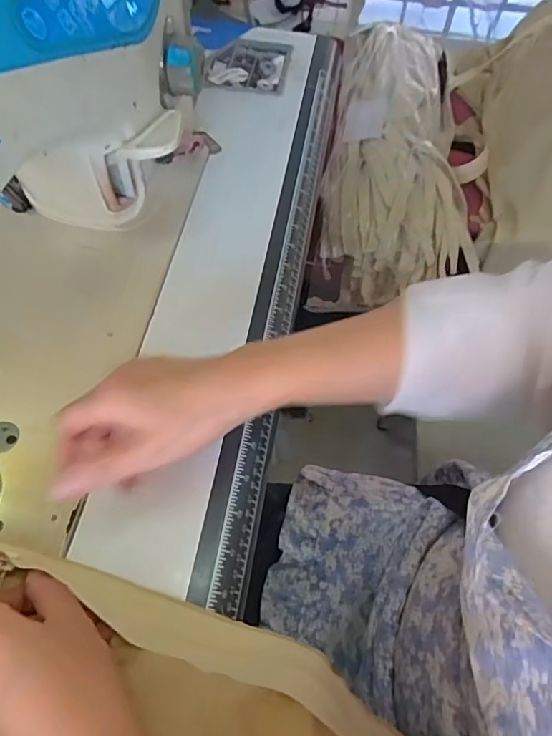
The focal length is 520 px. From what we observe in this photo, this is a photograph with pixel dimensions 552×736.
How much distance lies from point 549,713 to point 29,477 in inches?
13.03

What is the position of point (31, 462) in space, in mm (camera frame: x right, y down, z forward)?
(-172, 67, 369)

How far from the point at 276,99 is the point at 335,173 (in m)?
0.206

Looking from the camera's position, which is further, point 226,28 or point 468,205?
point 468,205

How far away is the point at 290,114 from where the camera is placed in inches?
23.44

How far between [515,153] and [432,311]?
636 mm

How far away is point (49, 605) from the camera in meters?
0.275

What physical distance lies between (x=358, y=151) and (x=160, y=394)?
2.131 feet

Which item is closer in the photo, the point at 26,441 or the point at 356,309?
the point at 26,441

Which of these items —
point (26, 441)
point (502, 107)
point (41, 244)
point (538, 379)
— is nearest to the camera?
point (538, 379)

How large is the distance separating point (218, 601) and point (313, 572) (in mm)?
186

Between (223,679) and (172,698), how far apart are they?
0.028 m

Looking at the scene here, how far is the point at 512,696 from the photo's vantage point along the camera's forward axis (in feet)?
0.724

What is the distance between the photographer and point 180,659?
0.288 metres

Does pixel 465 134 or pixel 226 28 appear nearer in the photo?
pixel 226 28

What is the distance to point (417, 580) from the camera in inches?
16.70

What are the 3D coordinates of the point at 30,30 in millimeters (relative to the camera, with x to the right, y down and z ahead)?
(-131, -181, 287)

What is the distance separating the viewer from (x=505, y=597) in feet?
0.711

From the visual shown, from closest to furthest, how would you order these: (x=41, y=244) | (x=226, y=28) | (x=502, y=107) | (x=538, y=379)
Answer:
(x=538, y=379) → (x=41, y=244) → (x=226, y=28) → (x=502, y=107)

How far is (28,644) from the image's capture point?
23.6 centimetres

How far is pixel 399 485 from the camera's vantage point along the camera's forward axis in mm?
546

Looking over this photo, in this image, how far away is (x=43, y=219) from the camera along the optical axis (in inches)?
19.56

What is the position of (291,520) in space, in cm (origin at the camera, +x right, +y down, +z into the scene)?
(1.6, 15.0, 50.1)
